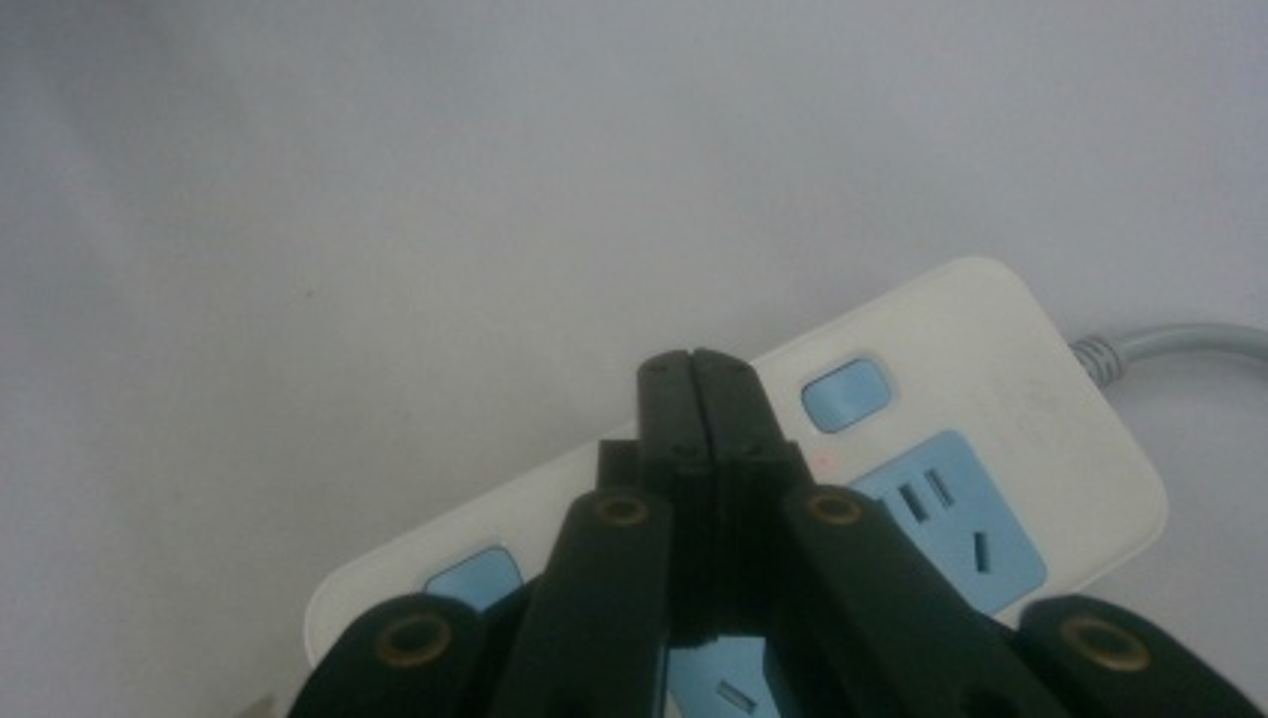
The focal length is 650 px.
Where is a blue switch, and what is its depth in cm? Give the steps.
Pixel: (847, 396)
Opposite edges: (808, 414), (883, 376)
Span in pixels = √((883 − 808)² + (414 − 376)²) = 84 px
Actual span ≈ 1.8 cm
Depth = focal length × actual span / span in pixels = 650 × 1.8 / 84 = 13.9 cm
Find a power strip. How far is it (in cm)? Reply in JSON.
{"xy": [943, 411], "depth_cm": 13.5}
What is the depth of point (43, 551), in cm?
15.0
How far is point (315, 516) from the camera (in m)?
0.15
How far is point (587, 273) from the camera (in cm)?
17.3
